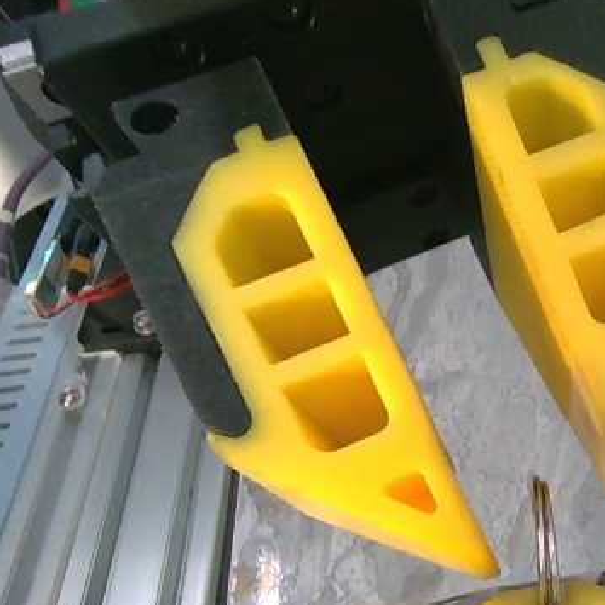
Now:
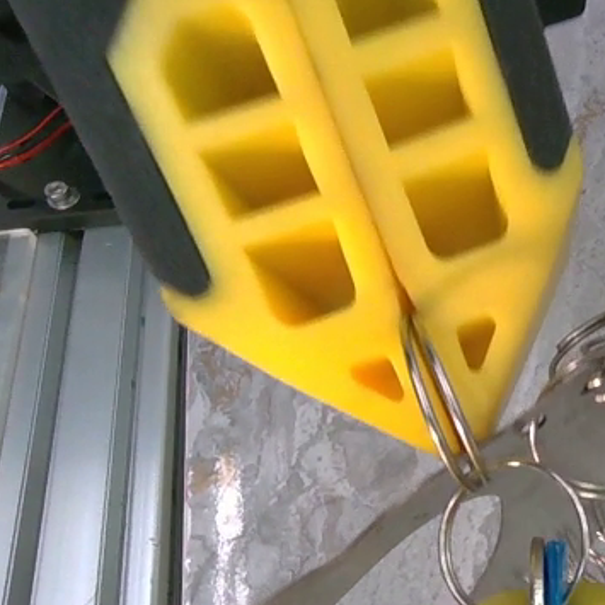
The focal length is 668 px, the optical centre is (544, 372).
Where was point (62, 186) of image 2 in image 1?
[146, 315]
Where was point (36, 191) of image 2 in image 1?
[125, 318]
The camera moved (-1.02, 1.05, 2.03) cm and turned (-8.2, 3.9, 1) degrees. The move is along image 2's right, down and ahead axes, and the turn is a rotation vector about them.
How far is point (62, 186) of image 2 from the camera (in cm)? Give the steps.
In image 1: (146, 315)
Lens distortion: too large to triangulate
Depth ≈ 29.7 cm
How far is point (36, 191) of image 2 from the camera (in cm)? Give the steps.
In image 1: (125, 318)
Lens distortion: too large to triangulate
Depth ≈ 29.9 cm
